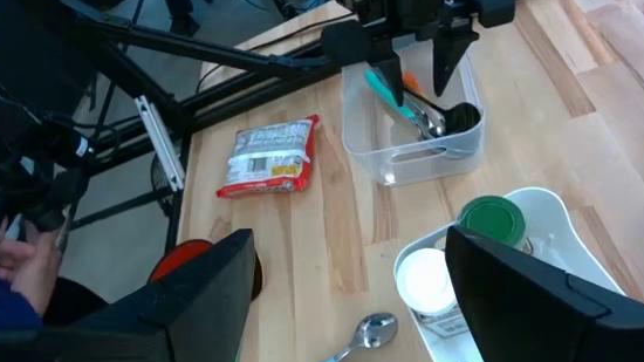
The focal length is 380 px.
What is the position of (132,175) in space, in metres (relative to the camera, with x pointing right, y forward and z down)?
(-1.094, 2.195, -0.033)

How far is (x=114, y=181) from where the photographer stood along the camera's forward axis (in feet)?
7.385

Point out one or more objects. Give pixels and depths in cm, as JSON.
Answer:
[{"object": "green-lidded jar", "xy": [491, 223], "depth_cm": 26.0}, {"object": "white-lidded jar", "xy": [429, 279], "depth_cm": 25.9}]

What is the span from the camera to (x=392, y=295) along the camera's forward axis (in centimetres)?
37.7

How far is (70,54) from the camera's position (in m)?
2.931

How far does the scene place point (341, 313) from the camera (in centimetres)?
39.1

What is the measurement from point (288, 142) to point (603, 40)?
1.239ft

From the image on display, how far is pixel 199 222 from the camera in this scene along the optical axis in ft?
1.785

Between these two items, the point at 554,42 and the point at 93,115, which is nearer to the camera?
the point at 554,42

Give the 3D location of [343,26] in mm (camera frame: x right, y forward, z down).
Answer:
(21, 367, -149)

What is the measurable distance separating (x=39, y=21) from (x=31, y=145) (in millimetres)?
251

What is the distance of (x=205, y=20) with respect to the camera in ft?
8.393

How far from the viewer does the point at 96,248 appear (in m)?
2.007

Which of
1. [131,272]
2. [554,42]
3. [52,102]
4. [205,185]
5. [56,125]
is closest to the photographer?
[554,42]

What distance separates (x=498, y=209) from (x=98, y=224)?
2.303m

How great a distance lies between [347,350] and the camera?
35.9cm

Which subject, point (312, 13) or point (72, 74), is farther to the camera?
point (72, 74)

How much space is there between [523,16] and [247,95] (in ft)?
1.342
